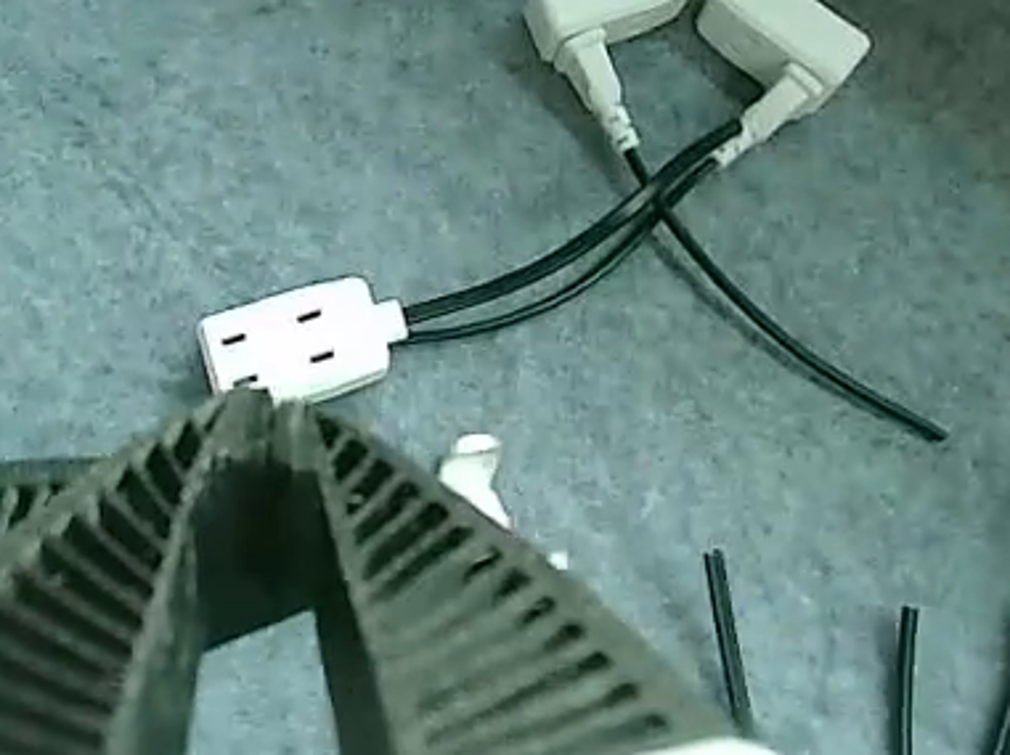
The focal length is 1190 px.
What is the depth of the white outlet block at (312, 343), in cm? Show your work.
Actual size: about 5.6 cm
Opposite edges: (206, 372), (403, 319)
Size in the image = sqrt((403 - 206)^2 + (372 - 319)^2) = 204 px
Distance = focal length * actual size / size in the image = 1190 * 5.6 / 204 = 32.7 cm
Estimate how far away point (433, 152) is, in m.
0.381
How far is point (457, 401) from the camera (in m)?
0.353
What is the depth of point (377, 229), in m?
0.369
